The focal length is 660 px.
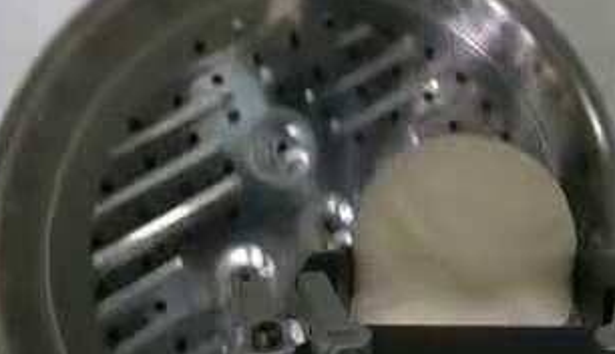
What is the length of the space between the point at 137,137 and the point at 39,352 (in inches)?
4.53

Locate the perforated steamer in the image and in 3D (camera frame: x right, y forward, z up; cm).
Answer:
[181,218], at (-6.5, 37.6, -2.1)

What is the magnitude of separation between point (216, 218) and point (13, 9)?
283 millimetres

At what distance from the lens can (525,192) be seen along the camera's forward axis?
0.22m

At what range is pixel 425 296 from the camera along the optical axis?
0.703 ft

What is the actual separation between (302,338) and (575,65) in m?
0.23

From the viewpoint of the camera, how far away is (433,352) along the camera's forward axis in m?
0.16

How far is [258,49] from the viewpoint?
39.1 centimetres

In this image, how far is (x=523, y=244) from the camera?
21.4 centimetres

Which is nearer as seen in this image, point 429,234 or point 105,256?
point 429,234

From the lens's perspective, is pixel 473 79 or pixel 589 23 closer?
pixel 473 79

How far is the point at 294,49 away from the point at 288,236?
0.11m

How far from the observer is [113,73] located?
1.256ft

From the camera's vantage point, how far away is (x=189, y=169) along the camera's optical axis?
0.38 m

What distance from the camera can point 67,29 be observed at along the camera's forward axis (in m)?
0.32

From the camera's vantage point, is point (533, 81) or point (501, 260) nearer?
point (501, 260)

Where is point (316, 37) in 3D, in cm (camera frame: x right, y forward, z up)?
(0.6, 39.2, 8.3)

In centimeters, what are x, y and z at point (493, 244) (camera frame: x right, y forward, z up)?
(6.1, 21.4, -2.2)
